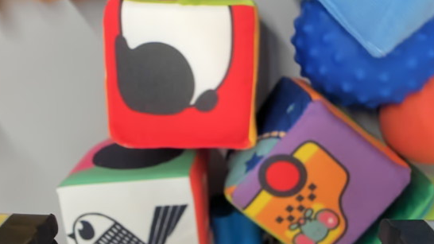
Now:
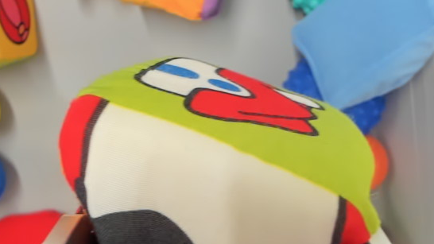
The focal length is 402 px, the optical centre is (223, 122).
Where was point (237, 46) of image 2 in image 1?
hidden
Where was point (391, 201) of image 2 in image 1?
out of view
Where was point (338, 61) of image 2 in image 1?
out of view
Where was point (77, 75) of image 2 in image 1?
[30, 117]
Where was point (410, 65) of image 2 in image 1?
out of view
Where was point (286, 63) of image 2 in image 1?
[289, 13]
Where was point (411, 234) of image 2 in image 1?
out of view
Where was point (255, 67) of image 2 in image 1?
hidden
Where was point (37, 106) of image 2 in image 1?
out of view
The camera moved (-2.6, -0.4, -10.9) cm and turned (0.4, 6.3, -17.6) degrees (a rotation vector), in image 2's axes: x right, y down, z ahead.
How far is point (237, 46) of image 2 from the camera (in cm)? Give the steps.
Match in image 1: hidden, so can't triangulate
Estimated depth ≈ 38.5 cm
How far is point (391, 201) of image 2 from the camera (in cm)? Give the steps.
Match in image 1: out of view, so can't triangulate
Estimated depth ≈ 40.1 cm
